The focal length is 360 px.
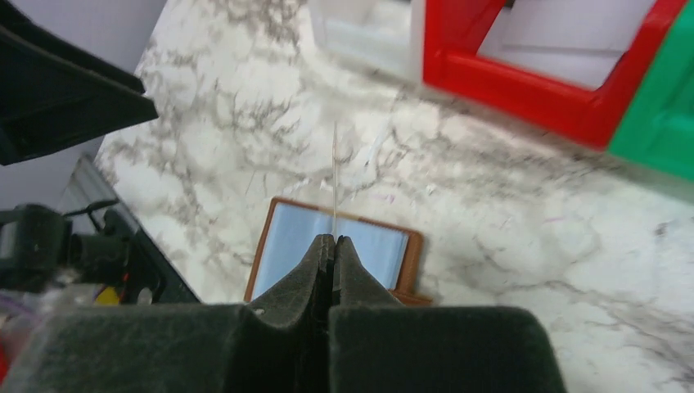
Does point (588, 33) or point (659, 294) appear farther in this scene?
point (588, 33)

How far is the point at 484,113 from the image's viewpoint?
252 mm

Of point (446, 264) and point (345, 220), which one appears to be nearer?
point (446, 264)

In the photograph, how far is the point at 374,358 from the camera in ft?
0.101

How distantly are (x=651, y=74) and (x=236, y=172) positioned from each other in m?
0.349

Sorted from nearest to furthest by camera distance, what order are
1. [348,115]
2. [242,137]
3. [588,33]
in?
1. [588,33]
2. [348,115]
3. [242,137]

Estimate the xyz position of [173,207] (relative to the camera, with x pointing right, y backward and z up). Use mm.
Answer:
(-222, -445, -11)

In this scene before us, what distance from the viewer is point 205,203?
40.9 centimetres

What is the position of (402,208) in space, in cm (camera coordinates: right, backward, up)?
(4.1, -27.3, -0.7)

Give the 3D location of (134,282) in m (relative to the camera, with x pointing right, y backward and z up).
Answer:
(-0.272, -0.447, -0.107)

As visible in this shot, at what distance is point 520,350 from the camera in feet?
0.101

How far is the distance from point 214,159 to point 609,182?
37.9 cm

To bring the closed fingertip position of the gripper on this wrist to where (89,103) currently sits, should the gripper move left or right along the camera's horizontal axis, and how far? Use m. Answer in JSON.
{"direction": "left", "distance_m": 0.153}

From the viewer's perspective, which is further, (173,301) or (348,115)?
(173,301)

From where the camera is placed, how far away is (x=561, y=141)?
0.727ft

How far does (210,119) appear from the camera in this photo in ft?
1.443

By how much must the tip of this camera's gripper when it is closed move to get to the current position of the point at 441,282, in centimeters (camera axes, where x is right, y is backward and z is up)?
(6.9, -9.5, -3.9)

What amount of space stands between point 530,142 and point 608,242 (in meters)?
0.076

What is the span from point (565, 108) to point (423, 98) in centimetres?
11.4

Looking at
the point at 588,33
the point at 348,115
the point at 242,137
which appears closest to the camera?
the point at 588,33

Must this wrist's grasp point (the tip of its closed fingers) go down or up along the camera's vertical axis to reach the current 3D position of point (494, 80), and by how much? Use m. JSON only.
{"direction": "up", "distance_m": 0.089}

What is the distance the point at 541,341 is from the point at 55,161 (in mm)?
802

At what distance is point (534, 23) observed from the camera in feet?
0.781

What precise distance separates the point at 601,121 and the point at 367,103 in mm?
181

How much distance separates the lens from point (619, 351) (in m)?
0.186

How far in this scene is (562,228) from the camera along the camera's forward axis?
0.212 meters

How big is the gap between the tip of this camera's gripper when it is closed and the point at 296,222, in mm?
174
